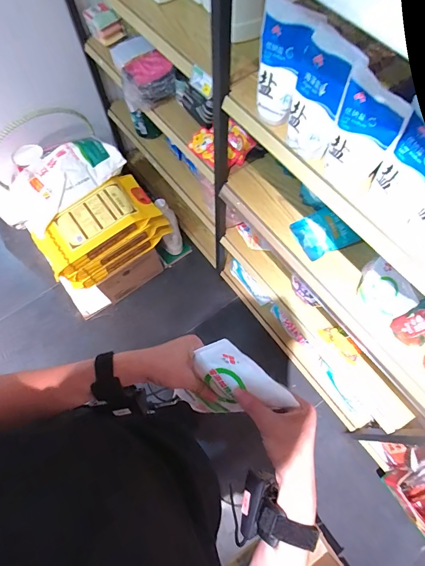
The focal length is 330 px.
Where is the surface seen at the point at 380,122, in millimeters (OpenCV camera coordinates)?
(257, -246, 510)

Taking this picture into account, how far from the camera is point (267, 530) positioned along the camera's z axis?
1.157ft

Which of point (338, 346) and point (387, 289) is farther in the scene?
point (338, 346)

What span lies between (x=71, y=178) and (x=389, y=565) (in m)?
1.849

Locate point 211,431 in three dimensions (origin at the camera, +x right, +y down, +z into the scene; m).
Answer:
(-0.005, 0.622, 1.395)

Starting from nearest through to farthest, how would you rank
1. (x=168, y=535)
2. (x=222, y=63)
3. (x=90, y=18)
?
(x=168, y=535) < (x=222, y=63) < (x=90, y=18)

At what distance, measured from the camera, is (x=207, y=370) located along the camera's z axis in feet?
1.507

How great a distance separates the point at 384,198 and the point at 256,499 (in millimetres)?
506

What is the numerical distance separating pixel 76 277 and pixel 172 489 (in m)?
0.992

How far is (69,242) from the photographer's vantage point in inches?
48.18

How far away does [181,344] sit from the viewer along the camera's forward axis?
0.468 meters

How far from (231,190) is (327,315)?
51.0 centimetres

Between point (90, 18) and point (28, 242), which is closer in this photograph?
point (90, 18)

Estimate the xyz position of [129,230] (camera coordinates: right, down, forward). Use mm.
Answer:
(-313, -199, 1254)

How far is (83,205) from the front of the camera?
4.168 feet

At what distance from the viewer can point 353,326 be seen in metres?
0.945

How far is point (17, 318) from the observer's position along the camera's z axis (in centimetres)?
159.6

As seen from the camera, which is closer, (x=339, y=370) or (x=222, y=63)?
(x=222, y=63)

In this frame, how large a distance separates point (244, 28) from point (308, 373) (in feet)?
3.892

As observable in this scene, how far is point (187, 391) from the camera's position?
0.522 m

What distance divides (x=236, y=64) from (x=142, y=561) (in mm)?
900

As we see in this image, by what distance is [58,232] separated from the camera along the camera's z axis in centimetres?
123.7

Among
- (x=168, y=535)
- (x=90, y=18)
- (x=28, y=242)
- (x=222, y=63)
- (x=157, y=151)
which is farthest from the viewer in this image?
(x=28, y=242)
